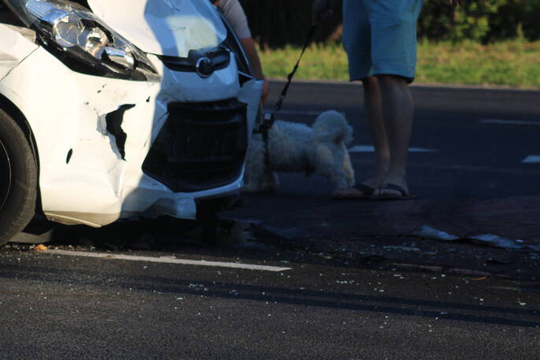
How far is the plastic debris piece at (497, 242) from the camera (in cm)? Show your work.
Endpoints: (472, 236), (524, 246)
Actual size ≈ 22.7 cm
Size in pixels = √((524 − 472)² + (246 − 236)²) = 53 px
Focal length ≈ 2760 px
Depth = focal length × actual size / size in pixels = 2760 × 22.7 / 53 = 1182.1 cm
